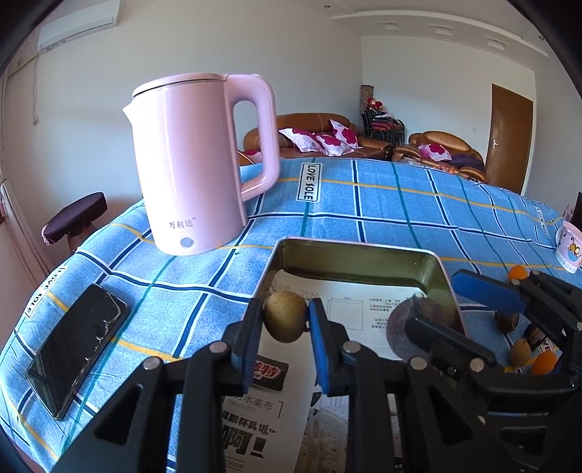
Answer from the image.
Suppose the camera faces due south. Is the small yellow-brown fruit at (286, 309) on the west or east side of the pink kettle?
west

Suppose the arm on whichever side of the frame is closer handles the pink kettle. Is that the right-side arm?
no

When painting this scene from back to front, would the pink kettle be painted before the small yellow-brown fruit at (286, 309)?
yes

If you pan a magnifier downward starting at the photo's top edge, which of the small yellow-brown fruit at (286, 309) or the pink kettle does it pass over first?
the pink kettle

